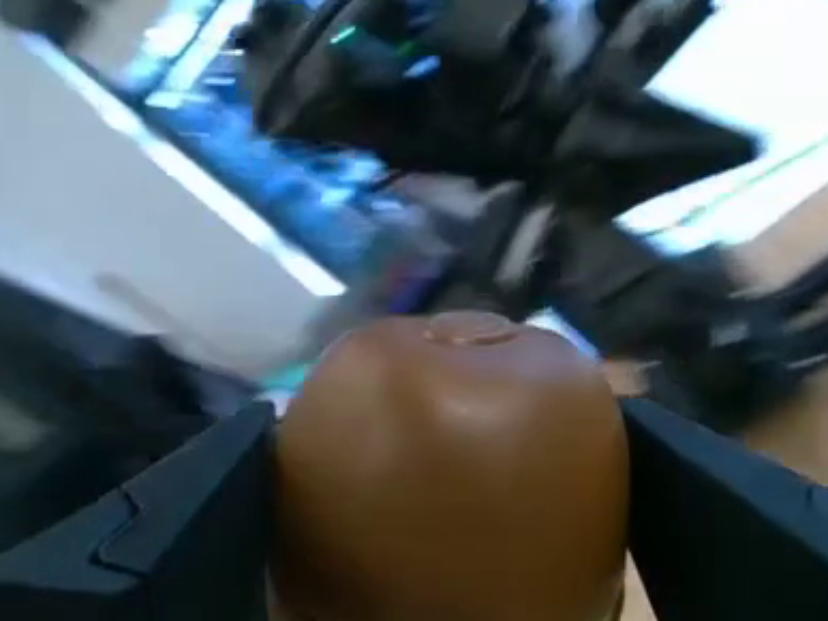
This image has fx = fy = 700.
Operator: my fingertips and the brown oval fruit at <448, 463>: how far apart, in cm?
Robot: 2.9 cm
